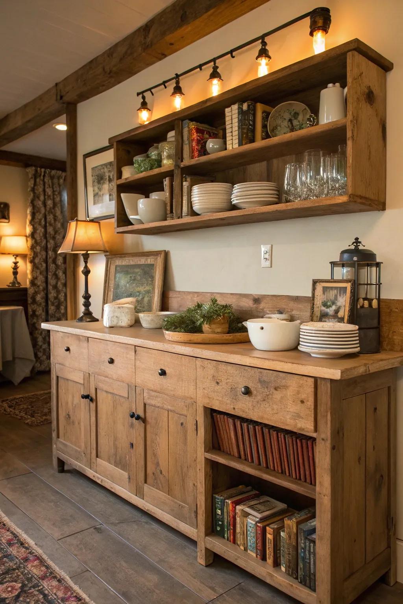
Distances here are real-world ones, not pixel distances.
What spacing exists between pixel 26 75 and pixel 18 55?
12.6 inches

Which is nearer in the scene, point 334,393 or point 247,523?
point 334,393

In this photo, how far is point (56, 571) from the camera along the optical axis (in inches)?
71.9

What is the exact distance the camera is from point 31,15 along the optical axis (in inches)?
106

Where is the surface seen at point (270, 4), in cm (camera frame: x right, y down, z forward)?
(33, -141, 223)

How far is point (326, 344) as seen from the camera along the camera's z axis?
1.55 meters

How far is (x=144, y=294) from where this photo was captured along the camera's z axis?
2.95 meters

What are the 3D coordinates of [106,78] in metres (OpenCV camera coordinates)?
(-0.63, -1.49, 3.12)

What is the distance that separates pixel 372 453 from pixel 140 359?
41.6 inches

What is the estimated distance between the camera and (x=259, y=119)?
209 cm

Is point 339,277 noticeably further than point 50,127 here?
No

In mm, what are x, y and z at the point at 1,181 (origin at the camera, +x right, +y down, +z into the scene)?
(-2417, -1457, 5676)

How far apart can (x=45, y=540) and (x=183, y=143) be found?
1.97 metres

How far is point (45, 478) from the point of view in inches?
108

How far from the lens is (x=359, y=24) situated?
1.91 meters

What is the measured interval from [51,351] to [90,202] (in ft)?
4.02

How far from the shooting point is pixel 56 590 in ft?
5.65

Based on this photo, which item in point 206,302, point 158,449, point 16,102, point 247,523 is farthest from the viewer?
point 16,102

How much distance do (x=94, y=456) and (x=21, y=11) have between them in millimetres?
2522

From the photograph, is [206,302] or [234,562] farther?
[206,302]

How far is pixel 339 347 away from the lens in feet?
5.09

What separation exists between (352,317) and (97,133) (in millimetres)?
2512

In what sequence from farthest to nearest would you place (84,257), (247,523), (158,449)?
(84,257), (158,449), (247,523)
